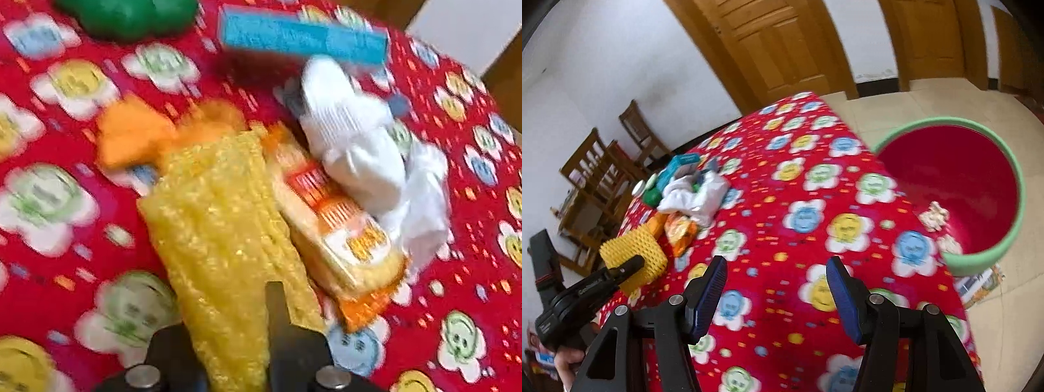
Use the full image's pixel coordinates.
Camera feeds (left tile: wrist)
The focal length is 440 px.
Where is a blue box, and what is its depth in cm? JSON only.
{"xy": [301, 40], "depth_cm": 21.6}
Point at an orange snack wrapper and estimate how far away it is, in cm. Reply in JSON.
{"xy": [337, 230], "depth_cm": 17.7}
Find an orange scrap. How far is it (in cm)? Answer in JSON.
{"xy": [129, 137], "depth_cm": 18.3}
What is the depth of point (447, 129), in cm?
32.2
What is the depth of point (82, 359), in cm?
13.1
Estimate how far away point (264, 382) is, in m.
0.09
